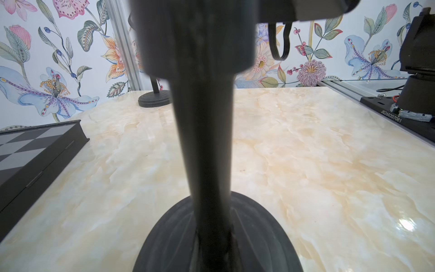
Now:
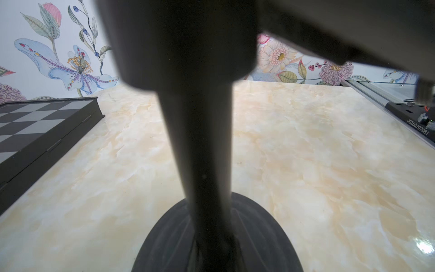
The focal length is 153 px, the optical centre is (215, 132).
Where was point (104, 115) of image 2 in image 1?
[88, 139]
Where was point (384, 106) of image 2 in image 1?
[359, 100]
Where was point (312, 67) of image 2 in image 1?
[290, 71]
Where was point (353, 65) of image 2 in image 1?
[325, 67]
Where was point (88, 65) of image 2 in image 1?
[63, 87]
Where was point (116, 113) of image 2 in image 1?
[101, 135]
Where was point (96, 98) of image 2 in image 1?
[78, 121]
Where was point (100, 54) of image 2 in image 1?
[77, 74]
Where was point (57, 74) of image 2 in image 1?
[29, 100]
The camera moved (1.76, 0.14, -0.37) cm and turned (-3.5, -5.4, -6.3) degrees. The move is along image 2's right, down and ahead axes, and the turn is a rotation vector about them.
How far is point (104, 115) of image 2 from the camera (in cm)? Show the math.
Same point in image 1: (88, 139)
Lens distortion: small
Without the rotation = (88, 139) rotated by (3.5, 5.4, 6.3) degrees = (111, 117)
Shift in x = 111 - 104 = 7 px, too small to triangulate
Depth by eye: about 31.0 cm
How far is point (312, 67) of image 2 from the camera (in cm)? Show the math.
Same point in image 1: (290, 71)
Lens distortion: small
Without the rotation = (290, 71) rotated by (3.5, 5.4, 6.3) degrees = (319, 66)
Shift in x = 319 - 312 = 7 px, too small to triangulate
Depth by eye: about 51.4 cm
